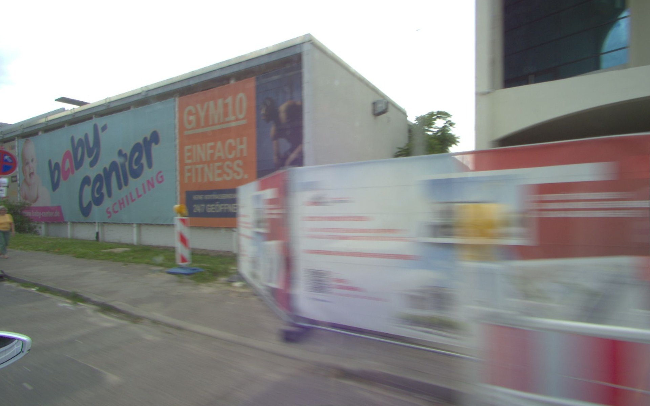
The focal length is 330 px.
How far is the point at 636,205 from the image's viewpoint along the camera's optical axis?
239 centimetres

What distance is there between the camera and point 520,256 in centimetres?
281

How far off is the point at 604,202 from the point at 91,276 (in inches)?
344

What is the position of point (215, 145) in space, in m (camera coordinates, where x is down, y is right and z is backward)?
(-2.75, -4.90, -14.87)

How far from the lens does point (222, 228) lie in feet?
49.8

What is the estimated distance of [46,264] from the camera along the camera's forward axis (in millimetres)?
8775

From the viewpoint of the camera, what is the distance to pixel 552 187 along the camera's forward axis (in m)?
2.64

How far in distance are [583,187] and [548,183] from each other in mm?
228

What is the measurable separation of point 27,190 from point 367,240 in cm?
3162

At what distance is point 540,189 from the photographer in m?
2.71

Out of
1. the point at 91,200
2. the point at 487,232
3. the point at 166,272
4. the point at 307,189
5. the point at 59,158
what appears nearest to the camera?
the point at 487,232

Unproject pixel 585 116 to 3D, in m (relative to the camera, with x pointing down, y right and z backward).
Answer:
(-2.80, 8.20, -10.46)

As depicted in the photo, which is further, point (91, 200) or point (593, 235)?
point (91, 200)

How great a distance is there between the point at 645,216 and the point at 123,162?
836 inches

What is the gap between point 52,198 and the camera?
903 inches

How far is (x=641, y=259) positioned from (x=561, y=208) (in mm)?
589

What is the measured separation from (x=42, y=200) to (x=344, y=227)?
2871 cm

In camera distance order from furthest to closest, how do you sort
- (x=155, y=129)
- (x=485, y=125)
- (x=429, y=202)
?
(x=155, y=129) > (x=485, y=125) > (x=429, y=202)

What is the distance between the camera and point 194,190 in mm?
15610

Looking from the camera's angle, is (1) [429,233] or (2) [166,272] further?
(2) [166,272]

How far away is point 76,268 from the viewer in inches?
319

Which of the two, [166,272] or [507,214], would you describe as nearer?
[507,214]

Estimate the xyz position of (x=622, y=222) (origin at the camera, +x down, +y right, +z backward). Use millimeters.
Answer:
(92, 2179, -2439)
